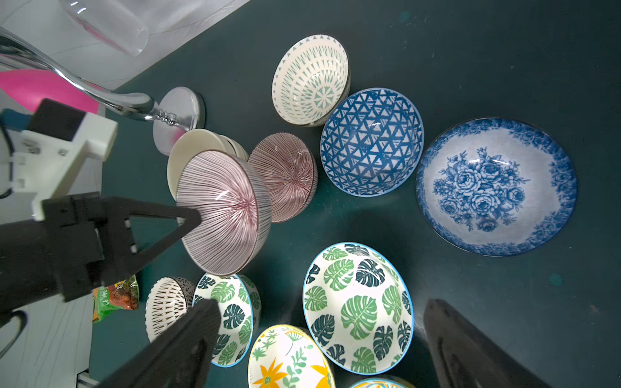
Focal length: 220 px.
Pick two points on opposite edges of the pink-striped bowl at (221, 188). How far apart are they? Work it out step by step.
Physical span ≈ 11.8 cm
Edge pixels: (215, 150), (234, 273)
Apparent span = √((234 − 215)² + (273 − 150)²) = 124 px
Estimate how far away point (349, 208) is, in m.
0.305
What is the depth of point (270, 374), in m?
0.297
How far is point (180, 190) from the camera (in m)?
0.244
